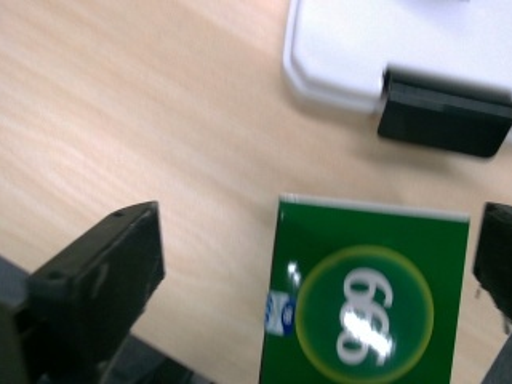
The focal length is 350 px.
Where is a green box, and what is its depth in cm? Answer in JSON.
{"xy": [367, 276], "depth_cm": 13.4}
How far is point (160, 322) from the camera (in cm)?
21.0
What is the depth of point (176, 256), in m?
0.210
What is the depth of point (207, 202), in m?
0.210
